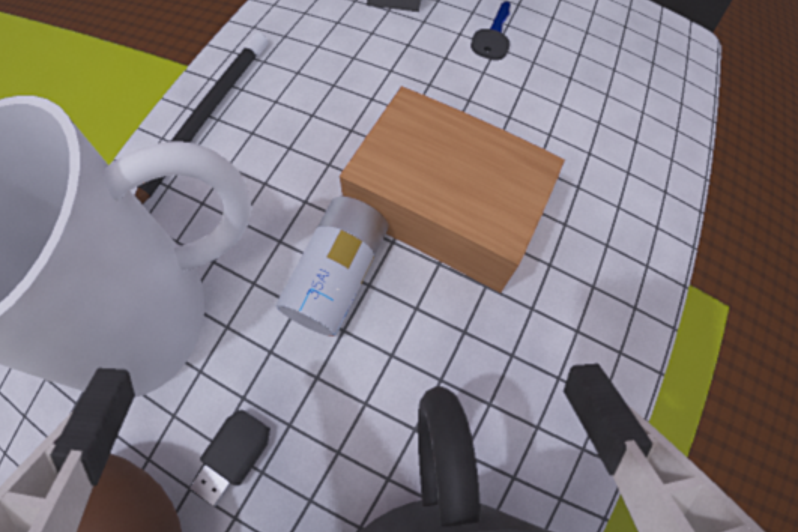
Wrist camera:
Given the gripper's current pointing direction, how far ahead of the fingertips is the plug at x=230, y=456 (centimeters)? Answer in a sentence.
The along-axis distance from the fingertips to the plug at x=230, y=456 works out to 4.7 cm.

how far ahead of the gripper tips is the key at x=493, y=36 along its axis
(in centimeters) Answer in a sentence.
Along the tool axis, the key at x=493, y=36 sits beyond the tool tip by 19.3 cm.

Estimate the left/right move needed to align the gripper with the key at x=493, y=36. (in centimeters) Answer in a sentence.
Taken left-right from the claw, the key at x=493, y=36 is located 8.7 cm right.

Would the hand remain short of the pencil at x=209, y=104 following a 8 cm forward move along its axis?
Yes.

